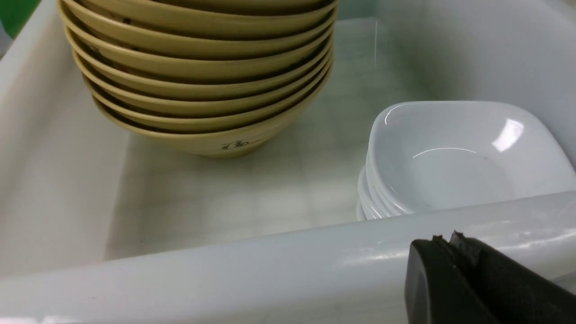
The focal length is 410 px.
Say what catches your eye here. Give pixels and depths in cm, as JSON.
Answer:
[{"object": "translucent tub", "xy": [269, 269], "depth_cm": 14.9}]

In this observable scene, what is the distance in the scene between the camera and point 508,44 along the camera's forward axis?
33.7cm

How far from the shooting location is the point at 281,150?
1.329 ft

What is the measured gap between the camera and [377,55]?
20.34 inches

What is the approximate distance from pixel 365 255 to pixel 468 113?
19.8cm

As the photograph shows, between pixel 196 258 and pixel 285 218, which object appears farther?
pixel 285 218

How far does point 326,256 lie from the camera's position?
15.2 centimetres

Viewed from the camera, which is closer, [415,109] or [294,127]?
[415,109]

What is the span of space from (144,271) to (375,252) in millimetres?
87

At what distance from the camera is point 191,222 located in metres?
0.35

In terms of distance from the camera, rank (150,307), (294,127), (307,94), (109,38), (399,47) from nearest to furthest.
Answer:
(150,307), (109,38), (307,94), (294,127), (399,47)

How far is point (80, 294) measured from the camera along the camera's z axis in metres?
0.15

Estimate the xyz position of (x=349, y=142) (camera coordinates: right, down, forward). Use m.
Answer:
(0.060, -0.025, 0.407)

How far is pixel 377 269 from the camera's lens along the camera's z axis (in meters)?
0.15

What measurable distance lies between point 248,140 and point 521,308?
0.26 meters

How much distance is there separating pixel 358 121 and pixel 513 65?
150 mm

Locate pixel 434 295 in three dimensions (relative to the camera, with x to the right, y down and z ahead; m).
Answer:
(0.032, 0.028, 0.091)

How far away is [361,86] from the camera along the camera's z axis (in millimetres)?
473
